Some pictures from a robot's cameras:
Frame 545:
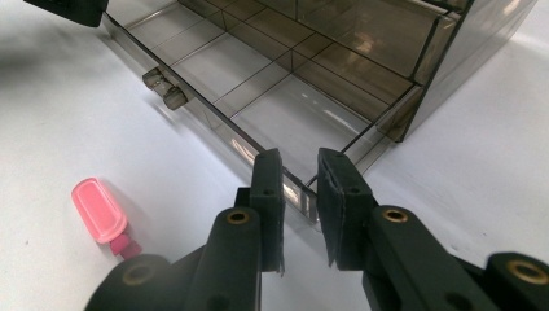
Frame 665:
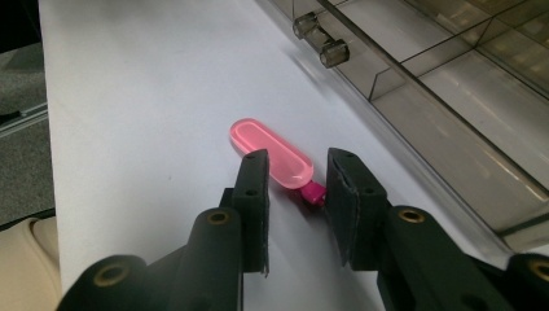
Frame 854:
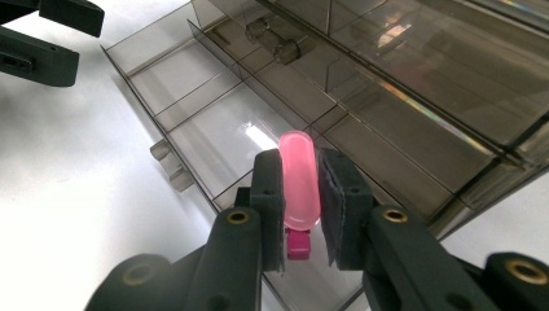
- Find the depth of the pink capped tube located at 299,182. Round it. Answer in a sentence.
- Its depth is about 9 centimeters.
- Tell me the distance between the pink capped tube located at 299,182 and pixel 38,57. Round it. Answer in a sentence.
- It's about 16 centimeters.
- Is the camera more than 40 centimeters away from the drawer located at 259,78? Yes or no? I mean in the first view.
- no
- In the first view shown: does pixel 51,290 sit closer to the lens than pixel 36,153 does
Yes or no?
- yes
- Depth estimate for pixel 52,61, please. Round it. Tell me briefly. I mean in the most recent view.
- 15 centimeters or so.
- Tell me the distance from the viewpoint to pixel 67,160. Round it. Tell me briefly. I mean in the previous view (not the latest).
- Roughly 13 centimeters.
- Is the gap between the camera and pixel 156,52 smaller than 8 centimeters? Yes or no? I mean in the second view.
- no
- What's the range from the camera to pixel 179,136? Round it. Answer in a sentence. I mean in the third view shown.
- It's roughly 18 centimeters from the lens.
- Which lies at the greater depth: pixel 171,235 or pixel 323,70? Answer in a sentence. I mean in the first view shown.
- Pixel 323,70 sits farther back.
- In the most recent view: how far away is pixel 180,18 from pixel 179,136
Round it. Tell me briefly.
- Somewhere around 14 centimeters.
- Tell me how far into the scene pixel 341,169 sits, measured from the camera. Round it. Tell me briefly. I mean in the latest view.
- 8 centimeters from the camera.
